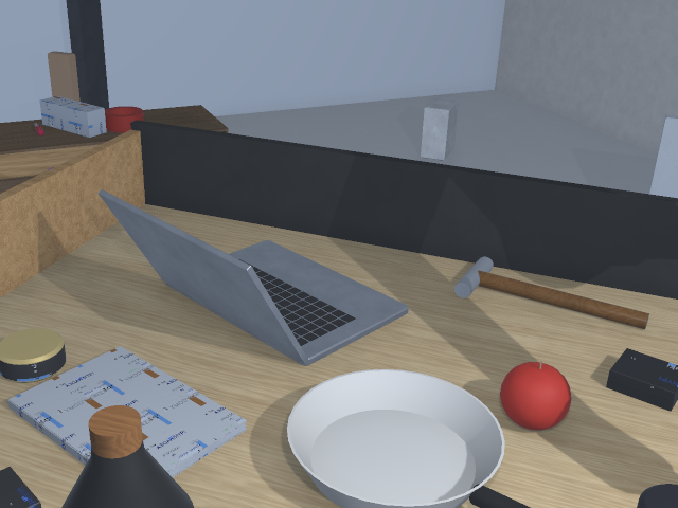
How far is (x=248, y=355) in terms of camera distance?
1.118 meters

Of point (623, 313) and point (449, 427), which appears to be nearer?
point (449, 427)

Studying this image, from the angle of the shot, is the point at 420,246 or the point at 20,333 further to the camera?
the point at 420,246

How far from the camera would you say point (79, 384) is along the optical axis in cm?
101.9

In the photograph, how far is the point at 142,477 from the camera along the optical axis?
1.594 feet

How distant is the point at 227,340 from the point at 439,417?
0.328 m

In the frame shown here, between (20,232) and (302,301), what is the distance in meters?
0.446

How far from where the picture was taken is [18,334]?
1076 mm

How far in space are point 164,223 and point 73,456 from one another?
31.0 cm

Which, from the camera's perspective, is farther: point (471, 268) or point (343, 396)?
point (471, 268)

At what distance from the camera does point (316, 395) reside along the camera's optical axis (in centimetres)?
97.5

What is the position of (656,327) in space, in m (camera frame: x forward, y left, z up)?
(1.229, -0.472, -0.110)

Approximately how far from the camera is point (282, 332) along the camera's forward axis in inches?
41.32

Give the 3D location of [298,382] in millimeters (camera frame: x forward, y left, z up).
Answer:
(1064, 53, -167)

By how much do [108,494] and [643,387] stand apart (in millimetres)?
774

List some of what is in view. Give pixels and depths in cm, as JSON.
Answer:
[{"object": "hammer", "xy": [546, 295], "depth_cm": 126.7}, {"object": "book", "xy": [139, 385], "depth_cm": 102.2}, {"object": "pan", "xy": [397, 441], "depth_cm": 95.7}, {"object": "laptop", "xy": [242, 298], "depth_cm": 105.7}]

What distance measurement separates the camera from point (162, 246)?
1128 mm

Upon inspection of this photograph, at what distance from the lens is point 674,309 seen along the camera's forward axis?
1.281 meters
